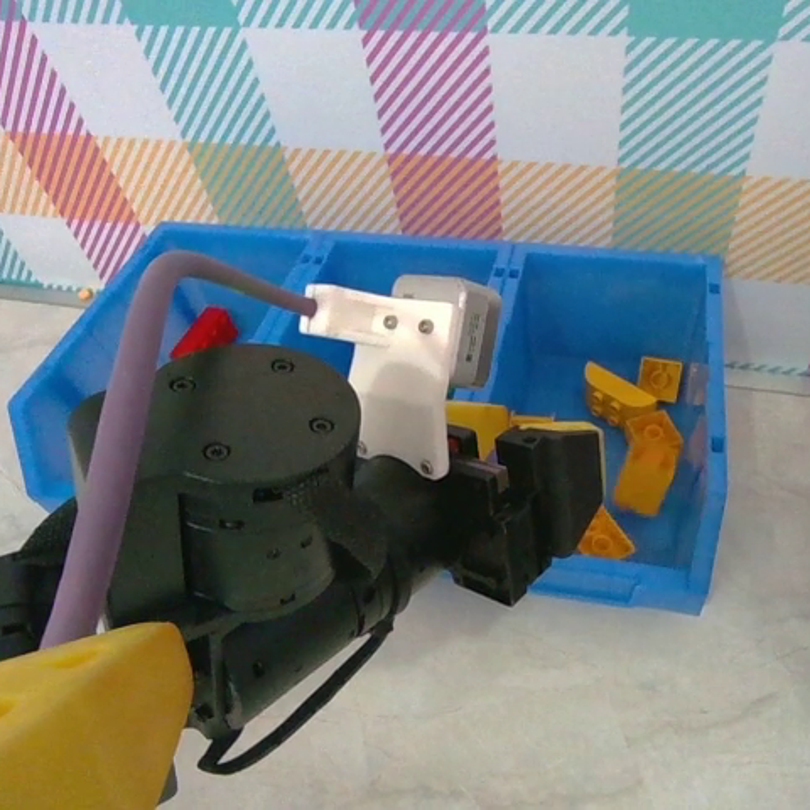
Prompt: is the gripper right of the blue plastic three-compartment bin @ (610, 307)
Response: No.

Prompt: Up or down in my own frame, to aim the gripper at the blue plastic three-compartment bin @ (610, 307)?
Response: Down.

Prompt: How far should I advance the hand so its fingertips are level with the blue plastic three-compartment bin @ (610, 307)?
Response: About 17 inches.

